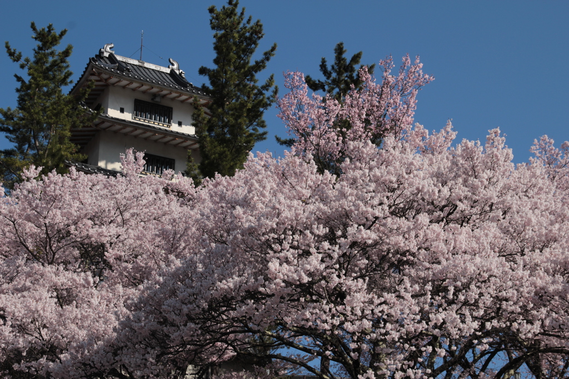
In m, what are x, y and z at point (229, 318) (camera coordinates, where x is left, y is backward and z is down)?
(1.12, -11.96, 2.65)

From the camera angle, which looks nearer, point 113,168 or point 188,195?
point 188,195

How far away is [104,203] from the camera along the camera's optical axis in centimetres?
1612

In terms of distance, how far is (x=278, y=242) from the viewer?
11.2m

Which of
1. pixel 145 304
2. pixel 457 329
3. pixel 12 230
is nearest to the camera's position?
pixel 457 329

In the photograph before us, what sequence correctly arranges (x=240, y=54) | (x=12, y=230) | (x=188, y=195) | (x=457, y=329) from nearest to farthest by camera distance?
(x=457, y=329), (x=12, y=230), (x=188, y=195), (x=240, y=54)

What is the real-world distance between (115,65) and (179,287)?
21087mm

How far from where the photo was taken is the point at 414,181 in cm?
1164

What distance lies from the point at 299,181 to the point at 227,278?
3.24 m

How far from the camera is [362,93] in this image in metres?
21.8

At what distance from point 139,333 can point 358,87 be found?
20155 mm

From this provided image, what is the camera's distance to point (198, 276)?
11570 millimetres

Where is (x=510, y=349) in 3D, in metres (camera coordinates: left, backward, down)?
(-4.90, -12.60, 3.47)

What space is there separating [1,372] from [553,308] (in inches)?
465

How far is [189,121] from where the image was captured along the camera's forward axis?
32406mm

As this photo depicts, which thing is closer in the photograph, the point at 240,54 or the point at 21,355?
the point at 21,355

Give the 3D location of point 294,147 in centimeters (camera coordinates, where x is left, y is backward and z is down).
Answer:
(-35, -2088, -150)

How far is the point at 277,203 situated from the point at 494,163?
563cm

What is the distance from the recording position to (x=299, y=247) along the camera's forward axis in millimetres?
11305

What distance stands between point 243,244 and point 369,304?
2.72 m

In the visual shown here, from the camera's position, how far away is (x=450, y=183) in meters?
12.9

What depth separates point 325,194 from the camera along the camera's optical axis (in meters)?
12.3
